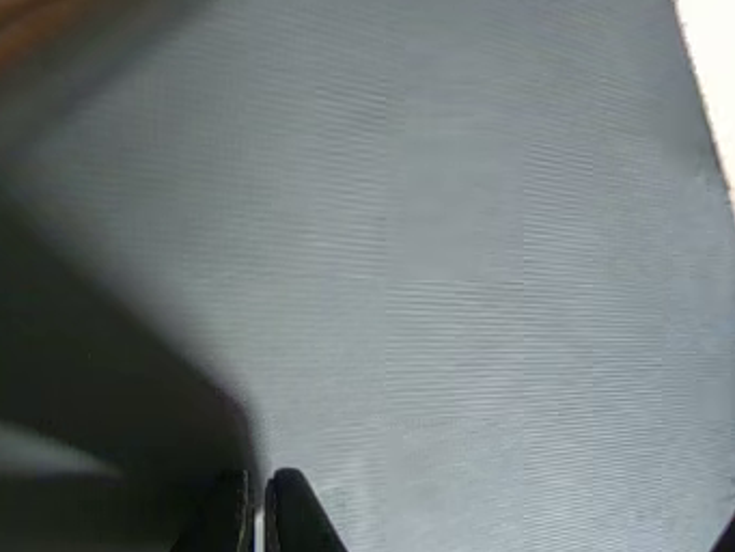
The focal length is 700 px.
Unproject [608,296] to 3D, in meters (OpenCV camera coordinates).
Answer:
(0.044, 0.004, 0.139)

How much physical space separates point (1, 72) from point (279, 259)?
90 mm

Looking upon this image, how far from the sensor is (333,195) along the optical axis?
0.318 feet

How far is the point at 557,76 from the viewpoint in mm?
121

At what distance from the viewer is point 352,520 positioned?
10.9 centimetres

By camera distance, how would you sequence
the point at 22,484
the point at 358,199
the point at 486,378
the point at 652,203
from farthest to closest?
the point at 652,203
the point at 486,378
the point at 358,199
the point at 22,484

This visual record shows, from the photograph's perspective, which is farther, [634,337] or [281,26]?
[634,337]

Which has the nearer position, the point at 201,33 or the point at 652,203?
the point at 201,33

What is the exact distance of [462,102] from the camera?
0.109m

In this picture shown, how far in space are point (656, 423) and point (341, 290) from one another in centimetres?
8.9

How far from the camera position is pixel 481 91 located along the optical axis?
0.111 m

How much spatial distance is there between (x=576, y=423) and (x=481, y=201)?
51 mm

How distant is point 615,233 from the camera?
137 mm

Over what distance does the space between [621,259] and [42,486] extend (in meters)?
0.108

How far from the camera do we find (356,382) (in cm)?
10.5

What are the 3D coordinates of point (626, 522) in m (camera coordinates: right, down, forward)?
(0.053, 0.052, 0.158)

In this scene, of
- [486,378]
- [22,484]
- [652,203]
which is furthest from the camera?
[652,203]

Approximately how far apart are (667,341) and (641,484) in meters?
0.031

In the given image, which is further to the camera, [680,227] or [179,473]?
[680,227]

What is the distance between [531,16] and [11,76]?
10.5cm

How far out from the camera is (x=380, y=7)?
0.319 ft

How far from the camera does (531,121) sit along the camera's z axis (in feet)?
0.389

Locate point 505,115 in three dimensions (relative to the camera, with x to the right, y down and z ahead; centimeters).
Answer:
(2.1, -2.5, 11.5)
